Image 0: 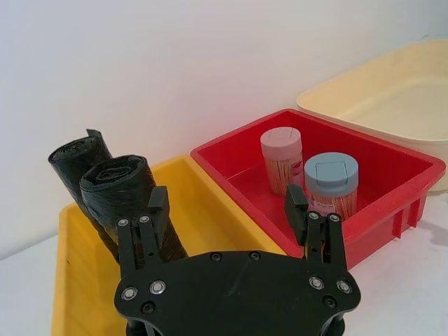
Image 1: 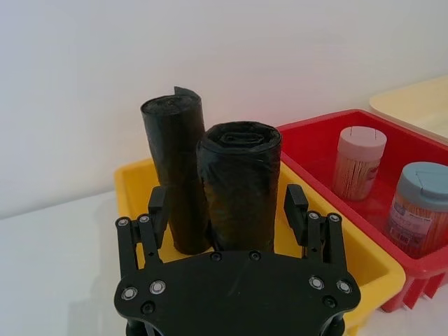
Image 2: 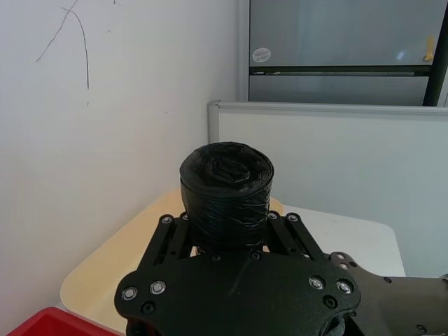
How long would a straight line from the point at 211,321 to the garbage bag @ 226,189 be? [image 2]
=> approx. 57 millimeters
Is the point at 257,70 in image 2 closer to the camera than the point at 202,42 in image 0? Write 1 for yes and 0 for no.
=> 0
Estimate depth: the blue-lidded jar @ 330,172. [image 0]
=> approx. 288 millimeters
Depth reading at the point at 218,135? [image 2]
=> approx. 873 millimeters
